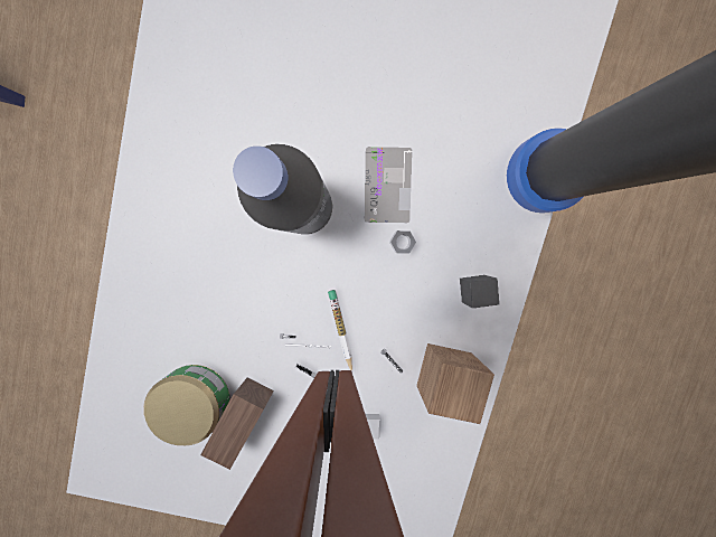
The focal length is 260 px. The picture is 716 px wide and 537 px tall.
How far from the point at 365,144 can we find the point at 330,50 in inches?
4.25

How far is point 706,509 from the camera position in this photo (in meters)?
1.141

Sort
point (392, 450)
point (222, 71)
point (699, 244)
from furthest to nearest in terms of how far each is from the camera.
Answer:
point (699, 244)
point (392, 450)
point (222, 71)

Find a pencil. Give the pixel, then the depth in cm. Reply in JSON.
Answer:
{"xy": [340, 327], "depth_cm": 31.6}

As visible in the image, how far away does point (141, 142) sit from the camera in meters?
0.302

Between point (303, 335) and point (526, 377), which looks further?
point (526, 377)

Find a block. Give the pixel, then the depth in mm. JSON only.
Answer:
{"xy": [454, 384], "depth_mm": 274}

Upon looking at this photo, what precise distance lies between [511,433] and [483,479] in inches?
9.13

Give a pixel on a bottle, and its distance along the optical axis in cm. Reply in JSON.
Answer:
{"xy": [272, 180], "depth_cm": 16.0}

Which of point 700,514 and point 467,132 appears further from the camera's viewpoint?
point 700,514

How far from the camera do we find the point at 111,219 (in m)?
0.310

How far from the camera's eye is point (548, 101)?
303 millimetres

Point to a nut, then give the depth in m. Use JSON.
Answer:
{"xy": [410, 238], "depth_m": 0.303}

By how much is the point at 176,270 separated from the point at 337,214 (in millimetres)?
204

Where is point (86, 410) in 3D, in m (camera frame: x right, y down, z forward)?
(-0.340, 0.178, 0.331)

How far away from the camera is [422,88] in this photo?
300mm

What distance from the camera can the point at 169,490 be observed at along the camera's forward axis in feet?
1.126

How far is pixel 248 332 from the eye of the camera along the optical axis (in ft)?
1.065

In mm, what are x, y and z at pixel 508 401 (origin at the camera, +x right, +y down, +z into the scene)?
(616, 543, 1082)

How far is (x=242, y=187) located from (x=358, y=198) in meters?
0.170

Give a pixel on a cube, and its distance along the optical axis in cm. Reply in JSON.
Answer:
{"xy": [479, 291], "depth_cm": 29.2}

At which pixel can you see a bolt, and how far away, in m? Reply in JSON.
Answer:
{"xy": [392, 360], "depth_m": 0.325}

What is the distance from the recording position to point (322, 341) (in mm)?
327
